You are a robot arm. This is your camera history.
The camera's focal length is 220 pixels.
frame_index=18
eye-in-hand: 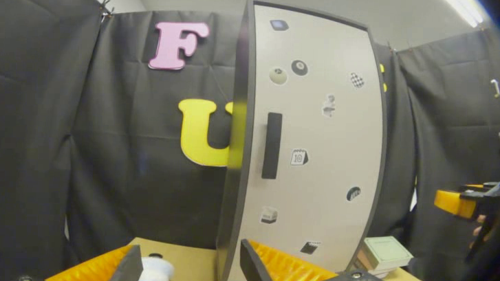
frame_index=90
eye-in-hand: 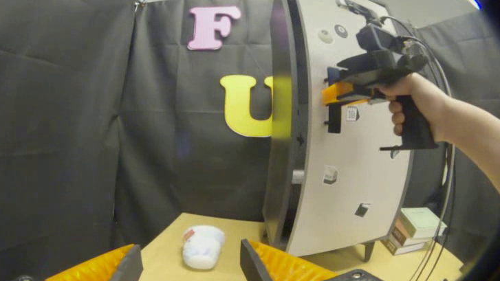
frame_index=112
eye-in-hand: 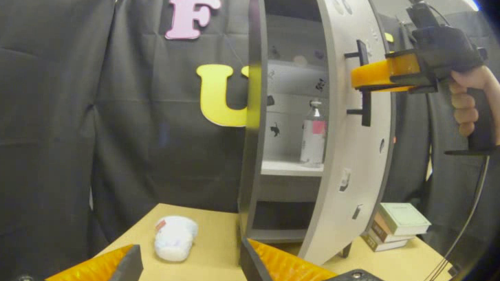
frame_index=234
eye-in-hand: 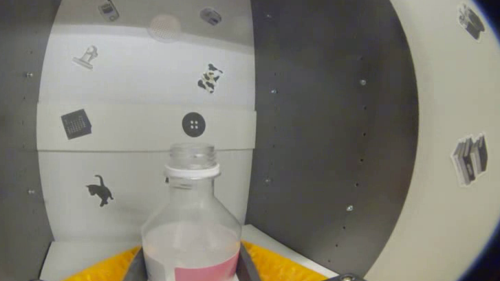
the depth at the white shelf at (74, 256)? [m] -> 0.198
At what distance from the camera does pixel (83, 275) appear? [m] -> 0.071
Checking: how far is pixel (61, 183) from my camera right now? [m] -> 0.220
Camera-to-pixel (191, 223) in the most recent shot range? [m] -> 0.101
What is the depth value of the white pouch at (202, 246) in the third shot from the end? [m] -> 0.550
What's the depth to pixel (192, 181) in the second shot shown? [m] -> 1.037
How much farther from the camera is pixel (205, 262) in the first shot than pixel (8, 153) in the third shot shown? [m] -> 0.356
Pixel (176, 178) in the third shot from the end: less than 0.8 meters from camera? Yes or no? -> No
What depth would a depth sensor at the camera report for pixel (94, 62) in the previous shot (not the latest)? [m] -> 0.840
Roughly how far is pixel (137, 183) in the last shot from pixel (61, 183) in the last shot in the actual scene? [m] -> 0.119
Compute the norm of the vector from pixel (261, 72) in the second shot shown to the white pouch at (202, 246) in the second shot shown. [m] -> 0.904
